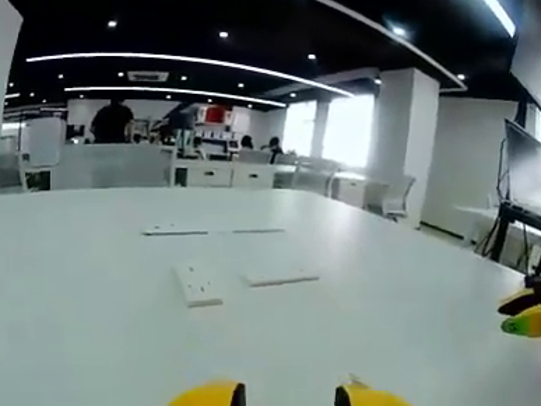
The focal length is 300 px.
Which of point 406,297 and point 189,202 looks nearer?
point 406,297

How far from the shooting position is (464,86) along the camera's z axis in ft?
13.137

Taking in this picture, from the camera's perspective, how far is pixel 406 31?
10.195 feet

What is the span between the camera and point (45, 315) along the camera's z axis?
0.732ft

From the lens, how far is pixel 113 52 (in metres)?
4.206

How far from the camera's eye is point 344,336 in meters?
0.266

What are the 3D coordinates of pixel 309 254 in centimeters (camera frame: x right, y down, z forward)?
(6.8, 8.8, 50.8)

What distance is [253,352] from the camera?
232 millimetres

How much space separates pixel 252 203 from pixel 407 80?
14.024 ft

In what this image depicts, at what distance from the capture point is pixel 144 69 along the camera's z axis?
5.453 metres

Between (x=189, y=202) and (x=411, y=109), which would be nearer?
(x=189, y=202)

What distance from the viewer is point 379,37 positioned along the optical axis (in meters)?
3.492

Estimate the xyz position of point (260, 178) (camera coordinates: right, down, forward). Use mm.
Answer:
(-91, -228, 2756)

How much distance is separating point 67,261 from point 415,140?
4612 millimetres

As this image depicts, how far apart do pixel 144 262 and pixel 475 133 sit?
5.503 metres

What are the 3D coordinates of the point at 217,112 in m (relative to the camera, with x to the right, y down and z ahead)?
(-1.121, -1.923, 6.012)

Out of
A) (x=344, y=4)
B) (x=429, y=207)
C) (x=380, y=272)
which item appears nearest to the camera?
(x=380, y=272)

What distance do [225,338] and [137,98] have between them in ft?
22.494

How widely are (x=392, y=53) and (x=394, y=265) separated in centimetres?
452.8

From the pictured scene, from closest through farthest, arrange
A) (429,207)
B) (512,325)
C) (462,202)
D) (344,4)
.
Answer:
(512,325)
(344,4)
(462,202)
(429,207)

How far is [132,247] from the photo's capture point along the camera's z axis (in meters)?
0.445

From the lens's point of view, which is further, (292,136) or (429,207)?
(292,136)

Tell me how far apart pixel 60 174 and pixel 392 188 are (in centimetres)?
351.3
